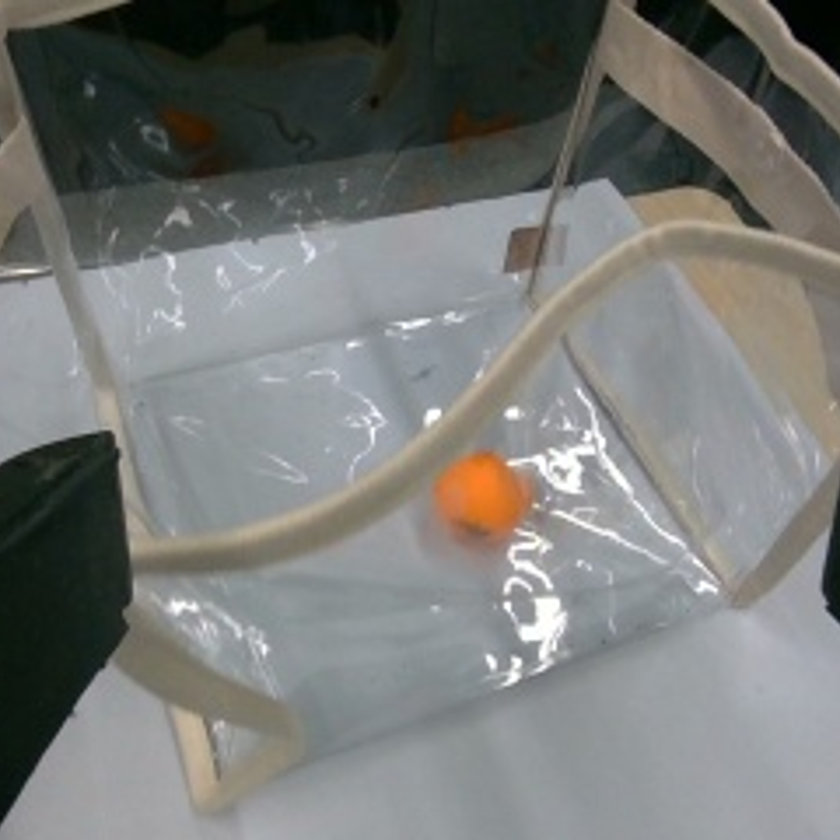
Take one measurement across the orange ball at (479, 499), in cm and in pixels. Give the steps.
Actual span ≈ 3.6 cm
Endpoints: (453, 526), (510, 469)
Apparent span = sqrt((510 - 453)^2 + (526 - 469)^2) = 81 px
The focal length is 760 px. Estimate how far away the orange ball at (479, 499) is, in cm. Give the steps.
Depth = focal length * actual span / apparent span = 760 * 3.6 / 81 = 33.8 cm
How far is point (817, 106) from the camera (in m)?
0.214
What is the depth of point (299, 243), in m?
0.420
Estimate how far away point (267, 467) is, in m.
0.359
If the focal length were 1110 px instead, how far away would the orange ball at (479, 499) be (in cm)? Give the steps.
Depth = focal length * actual span / apparent span = 1110 * 3.6 / 81 = 49.3 cm
